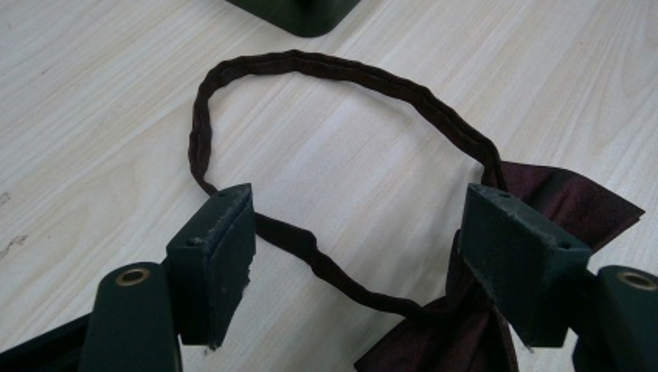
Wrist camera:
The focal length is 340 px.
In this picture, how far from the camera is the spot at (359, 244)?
About 15.0 centimeters.
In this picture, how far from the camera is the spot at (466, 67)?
About 18.8 centimeters.
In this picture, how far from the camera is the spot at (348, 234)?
About 15.2 centimeters.
